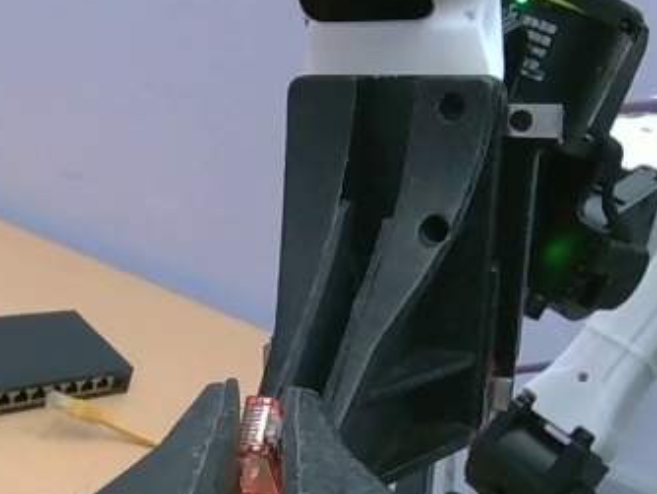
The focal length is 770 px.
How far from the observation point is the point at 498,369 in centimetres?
22.7

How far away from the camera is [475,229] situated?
211 millimetres

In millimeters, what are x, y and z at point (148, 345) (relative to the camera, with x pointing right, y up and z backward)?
(-175, -96, -734)

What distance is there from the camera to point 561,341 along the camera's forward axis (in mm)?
840

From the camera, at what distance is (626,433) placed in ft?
2.774

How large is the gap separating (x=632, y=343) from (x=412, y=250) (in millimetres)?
362

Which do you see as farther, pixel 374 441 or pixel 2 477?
pixel 2 477

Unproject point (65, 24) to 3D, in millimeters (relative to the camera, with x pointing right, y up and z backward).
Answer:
(-286, 240, -843)

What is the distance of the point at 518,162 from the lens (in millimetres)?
224

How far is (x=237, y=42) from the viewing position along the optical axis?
2.674 ft

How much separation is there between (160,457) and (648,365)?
18.30 inches

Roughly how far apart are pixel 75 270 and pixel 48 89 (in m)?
0.208

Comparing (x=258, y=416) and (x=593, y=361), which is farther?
(x=593, y=361)

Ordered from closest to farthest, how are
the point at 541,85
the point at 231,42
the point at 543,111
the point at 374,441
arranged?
1. the point at 374,441
2. the point at 543,111
3. the point at 541,85
4. the point at 231,42

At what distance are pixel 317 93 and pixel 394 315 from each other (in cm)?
7.2

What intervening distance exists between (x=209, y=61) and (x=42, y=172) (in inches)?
9.47

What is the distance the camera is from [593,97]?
0.954 ft

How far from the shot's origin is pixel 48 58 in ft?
2.809

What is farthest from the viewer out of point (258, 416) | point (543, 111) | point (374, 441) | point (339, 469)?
point (543, 111)

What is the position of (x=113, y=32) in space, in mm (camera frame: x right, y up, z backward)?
(-232, 229, -836)

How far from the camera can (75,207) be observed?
887 millimetres

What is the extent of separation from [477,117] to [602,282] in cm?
15.7

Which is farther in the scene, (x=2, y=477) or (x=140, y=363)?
(x=140, y=363)
